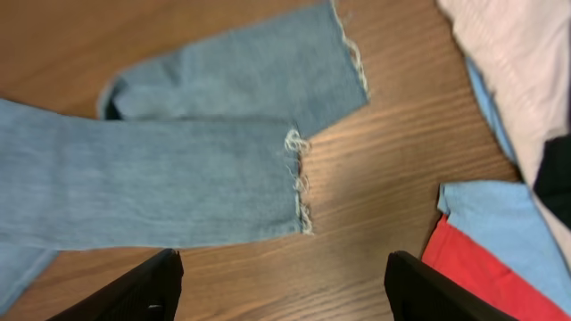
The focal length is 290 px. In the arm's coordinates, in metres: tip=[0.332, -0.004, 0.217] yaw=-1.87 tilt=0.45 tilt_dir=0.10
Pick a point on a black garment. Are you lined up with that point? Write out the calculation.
Black garment: pixel (551, 187)
Spot straight below the gripper: (322, 188)
Gap right in the image ~ 0.199 m
Gap up in the image ~ 0.008 m
Image right, in the arm's axes = (cos(yaw), sin(yaw)) = (cos(-1.87), sin(-1.87)) = (-0.295, -0.956)
Image up, in the arm's axes = (-sin(yaw), cos(yaw)) = (0.956, -0.295)
Move = gap right * image right + gap up * image up = 0.199 * (-0.295, -0.956) + 0.008 * (0.956, -0.295) = (-0.051, -0.193) m
Goal = tip + move = (0.332, -0.004) + (-0.051, -0.193) = (0.281, -0.197) m
Length of the move = sqrt((-0.051)**2 + (-0.193)**2) = 0.200 m
Lined up (within 0.02 m)? 0.200 >= 0.02, so no
